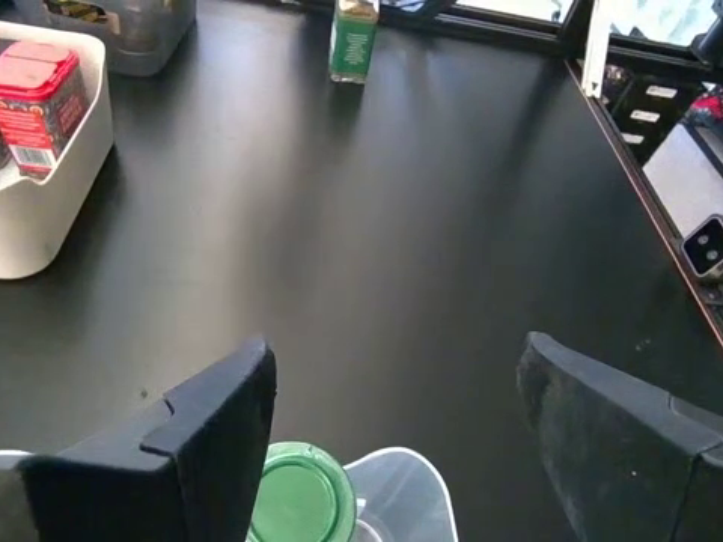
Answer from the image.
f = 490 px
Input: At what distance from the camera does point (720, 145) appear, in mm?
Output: 2203 millimeters
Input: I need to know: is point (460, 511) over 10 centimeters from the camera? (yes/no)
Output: Yes
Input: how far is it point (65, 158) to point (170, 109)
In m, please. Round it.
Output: 0.16 meters
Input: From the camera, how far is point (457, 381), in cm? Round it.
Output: 33 centimeters
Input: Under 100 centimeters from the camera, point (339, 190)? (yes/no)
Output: Yes
